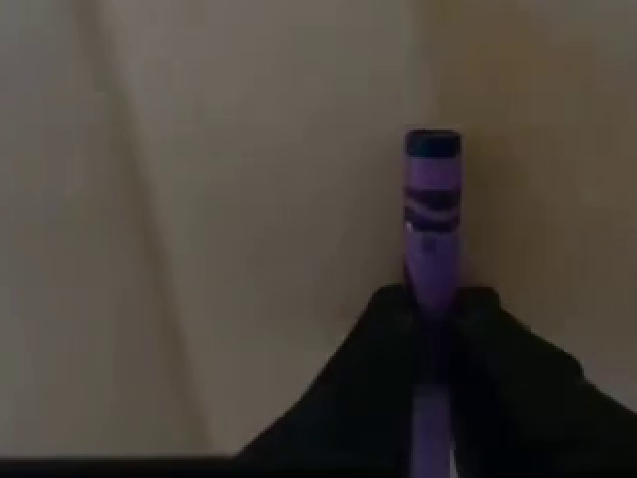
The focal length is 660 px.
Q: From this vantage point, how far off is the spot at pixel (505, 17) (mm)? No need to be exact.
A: 92
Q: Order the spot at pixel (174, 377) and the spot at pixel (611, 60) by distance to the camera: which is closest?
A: spot at pixel (611, 60)
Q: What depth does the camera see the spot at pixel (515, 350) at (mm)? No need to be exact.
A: 78
